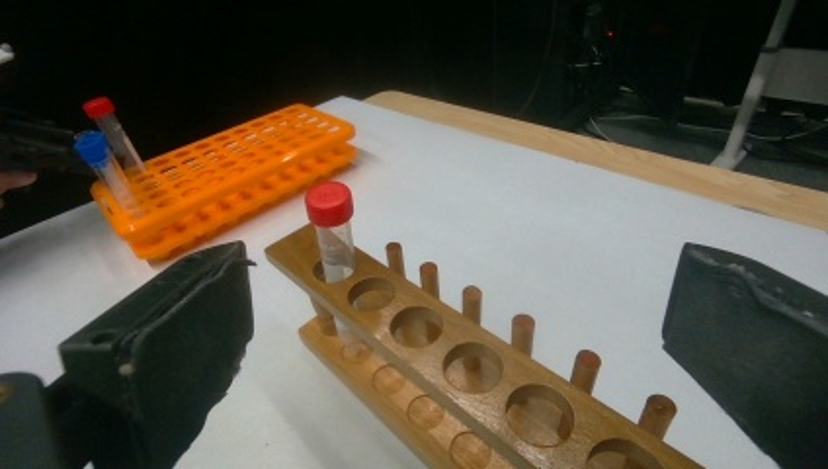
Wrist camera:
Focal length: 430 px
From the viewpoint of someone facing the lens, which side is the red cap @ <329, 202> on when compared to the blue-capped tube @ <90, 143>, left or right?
Left.
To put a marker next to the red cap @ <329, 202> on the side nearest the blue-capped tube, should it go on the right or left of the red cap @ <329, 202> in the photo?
Left.
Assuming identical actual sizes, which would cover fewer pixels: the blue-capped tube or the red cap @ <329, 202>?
The blue-capped tube.
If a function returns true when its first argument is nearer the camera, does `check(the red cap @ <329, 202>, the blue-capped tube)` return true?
Yes.
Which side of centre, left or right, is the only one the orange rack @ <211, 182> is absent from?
Right.
